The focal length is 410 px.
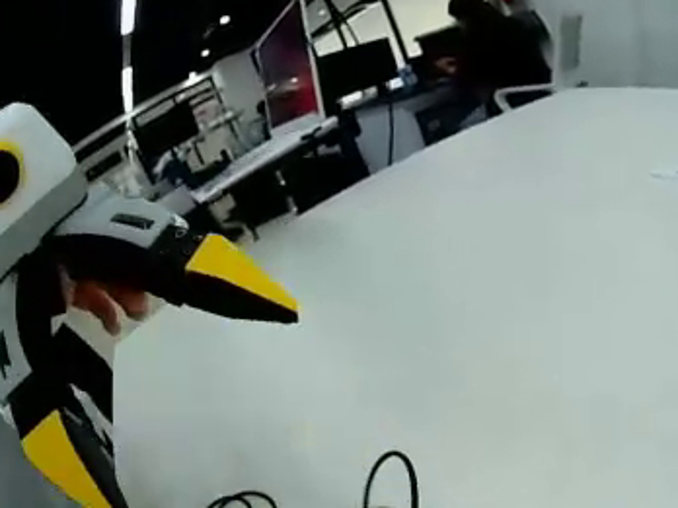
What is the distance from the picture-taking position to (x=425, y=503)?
157 millimetres

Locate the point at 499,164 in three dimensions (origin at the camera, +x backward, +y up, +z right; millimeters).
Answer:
(-514, 125, 210)

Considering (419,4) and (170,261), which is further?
(419,4)

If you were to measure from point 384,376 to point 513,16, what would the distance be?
6.840 ft

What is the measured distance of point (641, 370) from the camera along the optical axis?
161 mm

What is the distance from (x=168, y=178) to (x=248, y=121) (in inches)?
54.52

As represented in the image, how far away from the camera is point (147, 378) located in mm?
385

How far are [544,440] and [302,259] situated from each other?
35.3 centimetres

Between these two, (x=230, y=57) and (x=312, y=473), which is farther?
(x=230, y=57)

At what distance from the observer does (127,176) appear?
4.334m

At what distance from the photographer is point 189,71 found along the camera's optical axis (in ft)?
14.390

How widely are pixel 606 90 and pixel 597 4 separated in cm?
104.6

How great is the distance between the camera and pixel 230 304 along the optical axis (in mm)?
152

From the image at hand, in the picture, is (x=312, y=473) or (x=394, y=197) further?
(x=394, y=197)

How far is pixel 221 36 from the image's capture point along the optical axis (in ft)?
13.117

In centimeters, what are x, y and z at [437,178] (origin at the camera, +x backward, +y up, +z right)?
(-55.4, 10.7, 13.3)

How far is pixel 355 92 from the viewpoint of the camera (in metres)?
2.390
